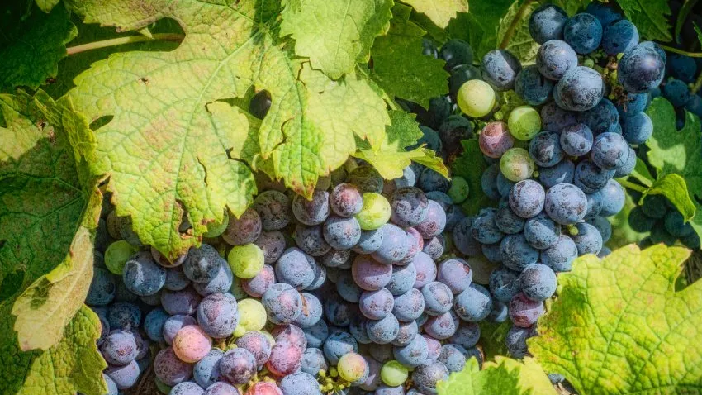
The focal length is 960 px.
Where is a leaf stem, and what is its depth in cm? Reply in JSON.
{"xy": [122, 41], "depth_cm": 34.6}
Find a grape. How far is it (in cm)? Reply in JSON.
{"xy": [641, 69], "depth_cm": 32.7}
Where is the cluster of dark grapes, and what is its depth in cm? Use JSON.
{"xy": [552, 151], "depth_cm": 34.2}
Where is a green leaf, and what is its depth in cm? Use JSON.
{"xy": [651, 336], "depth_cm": 30.4}
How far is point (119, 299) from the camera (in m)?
0.342
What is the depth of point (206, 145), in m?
0.318
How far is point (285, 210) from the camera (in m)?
0.339
